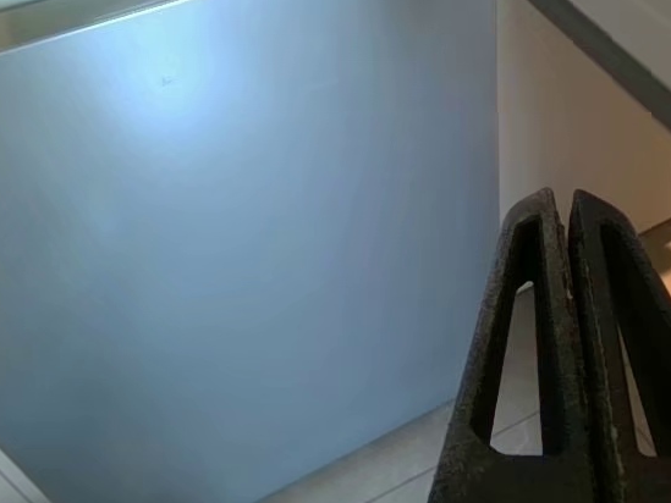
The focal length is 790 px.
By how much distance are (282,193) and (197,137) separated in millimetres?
117

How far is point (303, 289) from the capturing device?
94.3 cm

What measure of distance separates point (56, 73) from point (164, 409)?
451mm

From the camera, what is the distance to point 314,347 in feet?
3.345

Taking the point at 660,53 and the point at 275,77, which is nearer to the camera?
the point at 660,53

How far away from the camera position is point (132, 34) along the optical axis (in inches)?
26.38

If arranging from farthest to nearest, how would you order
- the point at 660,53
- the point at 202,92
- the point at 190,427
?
the point at 190,427 → the point at 202,92 → the point at 660,53

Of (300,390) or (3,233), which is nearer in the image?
(3,233)

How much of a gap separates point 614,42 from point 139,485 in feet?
2.715

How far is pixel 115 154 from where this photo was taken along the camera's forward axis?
736mm

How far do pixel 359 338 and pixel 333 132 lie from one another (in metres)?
0.332

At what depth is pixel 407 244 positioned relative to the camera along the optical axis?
3.164 ft

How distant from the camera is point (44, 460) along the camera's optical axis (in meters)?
0.965

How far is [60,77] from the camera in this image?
2.211 ft

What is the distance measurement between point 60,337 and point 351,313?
0.325 m

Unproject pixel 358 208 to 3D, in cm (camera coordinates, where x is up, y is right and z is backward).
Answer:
(4.9, 2.8, -89.3)

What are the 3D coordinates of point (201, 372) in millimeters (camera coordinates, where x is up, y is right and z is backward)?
(-139, -150, -967)

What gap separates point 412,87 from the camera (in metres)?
0.811

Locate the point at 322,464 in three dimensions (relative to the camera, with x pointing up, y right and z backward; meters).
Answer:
(-0.316, -0.016, -1.213)

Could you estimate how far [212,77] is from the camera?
720 millimetres

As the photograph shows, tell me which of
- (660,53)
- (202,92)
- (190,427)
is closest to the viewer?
(660,53)

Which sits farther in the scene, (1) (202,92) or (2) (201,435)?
(2) (201,435)

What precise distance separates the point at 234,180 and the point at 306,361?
12.44 inches
